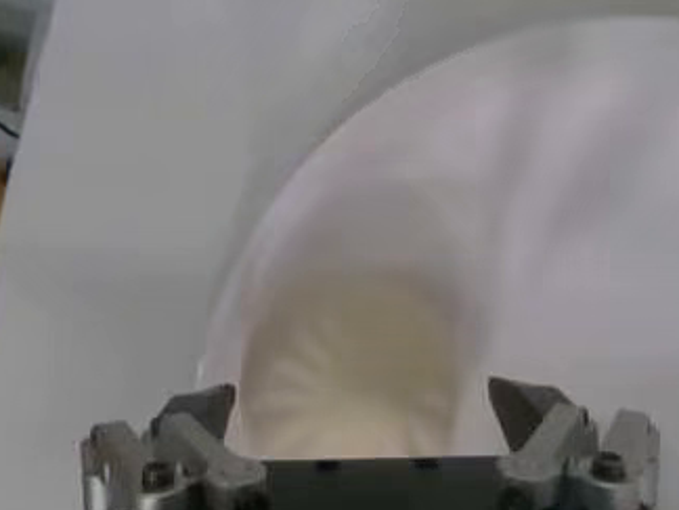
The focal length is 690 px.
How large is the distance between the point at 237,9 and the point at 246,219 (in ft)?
0.285

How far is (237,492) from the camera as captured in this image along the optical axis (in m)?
0.149

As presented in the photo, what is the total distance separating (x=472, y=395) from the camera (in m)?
0.262

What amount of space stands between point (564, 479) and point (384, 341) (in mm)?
108

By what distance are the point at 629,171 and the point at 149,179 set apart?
18.7cm

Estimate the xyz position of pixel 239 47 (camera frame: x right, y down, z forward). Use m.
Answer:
(-0.041, -0.085, 0.282)

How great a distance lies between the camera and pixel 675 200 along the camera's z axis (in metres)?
0.258

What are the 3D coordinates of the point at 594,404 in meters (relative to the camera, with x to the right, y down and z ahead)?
(0.096, 0.056, 0.260)

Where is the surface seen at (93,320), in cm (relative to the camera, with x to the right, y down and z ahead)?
(-9.9, 2.6, 27.8)

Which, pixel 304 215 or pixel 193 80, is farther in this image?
pixel 193 80

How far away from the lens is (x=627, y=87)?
25.0 cm

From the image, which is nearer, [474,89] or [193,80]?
[474,89]

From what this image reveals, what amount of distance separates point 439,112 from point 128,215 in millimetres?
130

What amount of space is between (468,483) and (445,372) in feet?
0.338

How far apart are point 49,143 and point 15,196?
25mm

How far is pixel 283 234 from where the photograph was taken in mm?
249

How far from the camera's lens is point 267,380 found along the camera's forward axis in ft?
0.821

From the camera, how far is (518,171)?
0.259 m

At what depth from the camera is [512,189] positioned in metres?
0.260

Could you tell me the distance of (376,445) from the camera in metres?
0.259
